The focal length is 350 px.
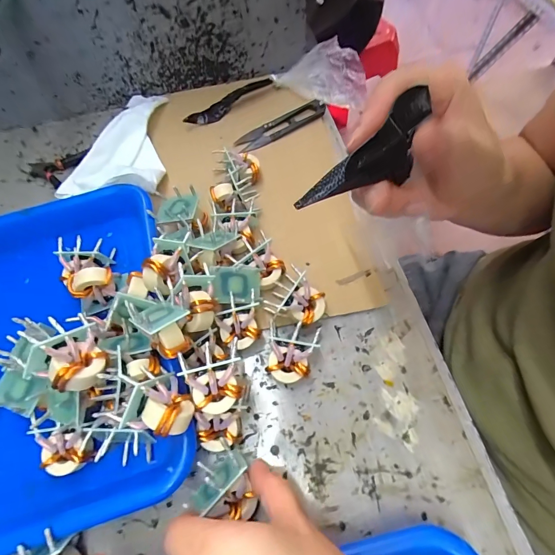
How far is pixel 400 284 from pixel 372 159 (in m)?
0.15

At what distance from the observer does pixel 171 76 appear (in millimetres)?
388

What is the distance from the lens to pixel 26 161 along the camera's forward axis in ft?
1.22

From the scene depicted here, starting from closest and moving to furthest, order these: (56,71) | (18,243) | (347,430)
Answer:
(347,430)
(18,243)
(56,71)

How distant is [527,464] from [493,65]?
4.592 feet

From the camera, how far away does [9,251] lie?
30.7 centimetres

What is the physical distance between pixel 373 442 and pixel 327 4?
27.76 inches

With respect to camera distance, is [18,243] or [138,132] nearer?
[18,243]

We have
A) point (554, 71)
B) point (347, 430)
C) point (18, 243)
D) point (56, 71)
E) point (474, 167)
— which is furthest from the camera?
point (554, 71)

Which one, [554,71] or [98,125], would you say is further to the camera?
[554,71]

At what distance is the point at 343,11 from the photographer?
656 mm

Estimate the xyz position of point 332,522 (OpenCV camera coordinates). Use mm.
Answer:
(34, 150, 214)

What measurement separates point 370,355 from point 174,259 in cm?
15.9

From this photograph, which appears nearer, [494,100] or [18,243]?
[18,243]

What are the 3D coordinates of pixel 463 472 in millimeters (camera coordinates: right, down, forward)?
(118, 124, 223)

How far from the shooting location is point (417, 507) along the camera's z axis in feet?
0.71

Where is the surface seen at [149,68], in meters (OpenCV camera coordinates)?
(-0.137, -0.224, 0.375)

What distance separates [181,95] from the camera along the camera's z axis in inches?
15.97

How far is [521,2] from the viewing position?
1.08 metres

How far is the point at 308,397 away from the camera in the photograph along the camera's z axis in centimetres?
25.0

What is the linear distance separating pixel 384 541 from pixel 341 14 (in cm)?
79.5

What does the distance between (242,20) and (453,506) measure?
1.474 feet

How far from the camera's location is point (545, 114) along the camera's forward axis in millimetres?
308
